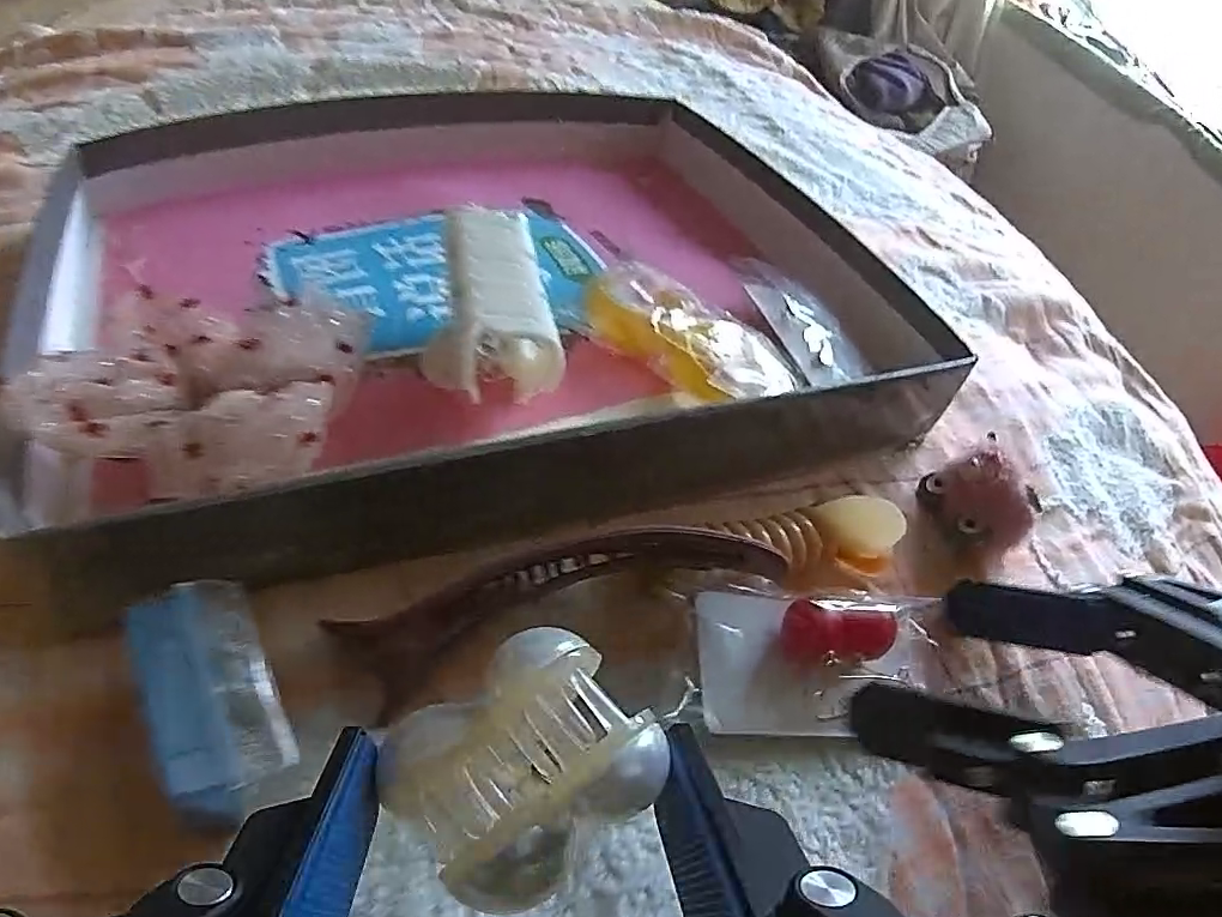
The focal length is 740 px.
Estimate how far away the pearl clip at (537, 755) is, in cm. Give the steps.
Physical size ~ 3.5 cm
Edges: (432, 848), (607, 694)
Apparent size = sqrt((607 - 432)**2 + (848 - 694)**2) = 233 px
Depth = focal length * physical size / apparent size = 740 * 3.5 / 233 = 11.1 cm
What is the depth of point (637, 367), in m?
0.24
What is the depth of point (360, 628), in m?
0.16
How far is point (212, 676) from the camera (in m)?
0.13
